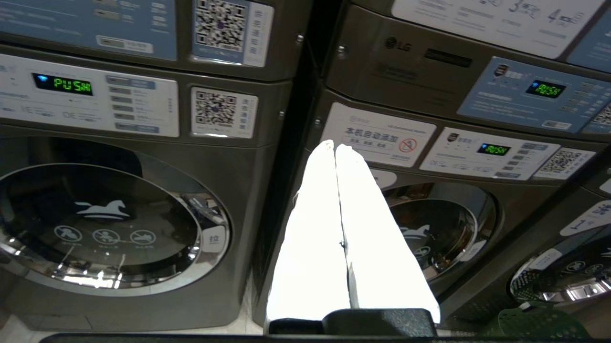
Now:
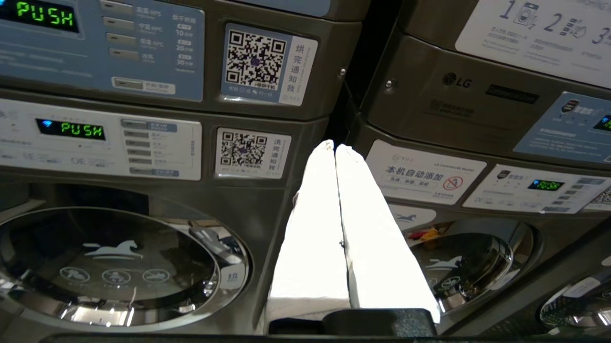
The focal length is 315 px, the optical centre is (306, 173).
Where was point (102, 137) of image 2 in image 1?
[90, 92]
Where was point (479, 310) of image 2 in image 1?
[454, 284]
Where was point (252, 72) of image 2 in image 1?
[218, 35]
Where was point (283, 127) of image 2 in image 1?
[249, 88]
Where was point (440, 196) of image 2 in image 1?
[397, 158]
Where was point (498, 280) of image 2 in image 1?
[466, 251]
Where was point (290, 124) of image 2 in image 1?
[255, 85]
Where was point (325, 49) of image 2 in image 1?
[281, 15]
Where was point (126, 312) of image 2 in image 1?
[114, 277]
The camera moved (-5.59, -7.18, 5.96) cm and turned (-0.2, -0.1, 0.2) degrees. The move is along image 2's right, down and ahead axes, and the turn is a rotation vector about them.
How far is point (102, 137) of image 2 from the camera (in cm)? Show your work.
Same point in image 1: (90, 92)
Lens distortion: small
With the camera's turn undone = (90, 92) rotated by (0.2, 0.1, -0.2) degrees = (90, 92)
Parallax in y = 92 - 137 = -45 px
Pixels from centre = 92 - 173 = -81 px
Depth = (focal length * move down - pixels from centre * move ahead) / parallax = (315 * (-7.18) - (-81) * 5.96) / (-45) = (-2261.7 - (-482.76)) / (-45) = -1778.94 / (-45) = 39.5 cm
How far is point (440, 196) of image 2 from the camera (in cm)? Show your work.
Same point in image 1: (397, 158)
Lens distortion: small
With the camera's turn undone = (397, 158) rotated by (0.2, 0.1, -0.2) degrees = (398, 157)
Parallax in x = 398 - 440 = -42 px
Pixels from centre = 398 - 306 = 92 px
Depth = (focal length * move right - pixels from centre * move ahead) / parallax = (315 * (-5.59) - 92 * 5.96) / (-42) = (-1760.85 - 548.32) / (-42) = -2309.17 / (-42) = 55.0 cm
